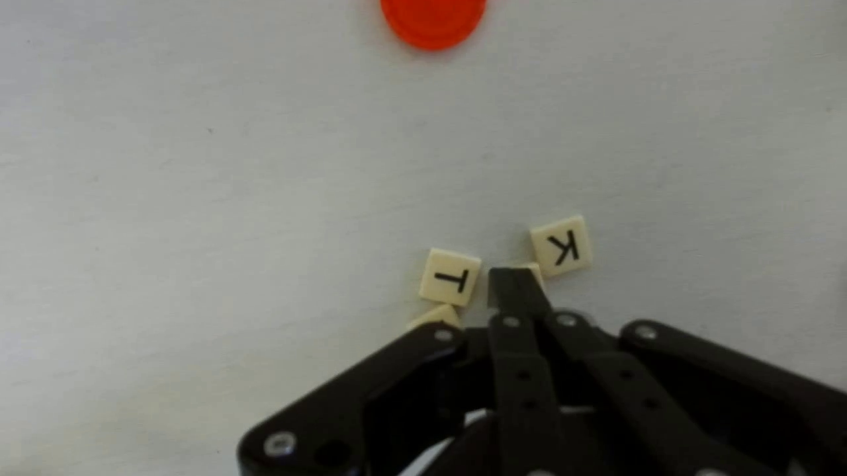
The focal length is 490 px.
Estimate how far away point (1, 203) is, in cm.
16.2
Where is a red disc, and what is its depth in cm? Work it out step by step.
Location: (434, 22)
Edges: (388, 26), (478, 26)
Size in the image = 478 - 388 = 90 px
Actual size: about 2.8 cm
Depth = focal length * actual size / size in the image = 490 * 2.8 / 90 = 15.2 cm
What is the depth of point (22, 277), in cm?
17.0
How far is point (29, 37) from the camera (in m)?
0.147
